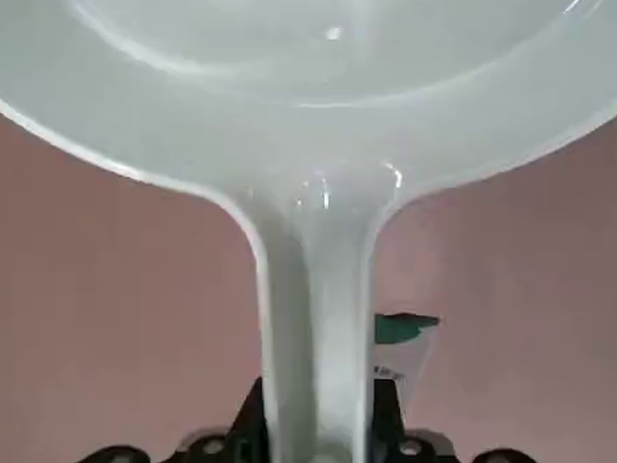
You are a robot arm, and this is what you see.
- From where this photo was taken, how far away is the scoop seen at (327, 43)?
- 16.8 centimetres.
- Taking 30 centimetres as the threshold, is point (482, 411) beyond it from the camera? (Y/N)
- Y.
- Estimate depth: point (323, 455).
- 14.2 centimetres.
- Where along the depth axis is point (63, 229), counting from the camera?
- 39.4 centimetres.
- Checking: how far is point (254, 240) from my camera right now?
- 13.2 centimetres.
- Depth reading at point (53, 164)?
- 36.9 centimetres.
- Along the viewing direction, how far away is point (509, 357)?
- 33.8 centimetres.
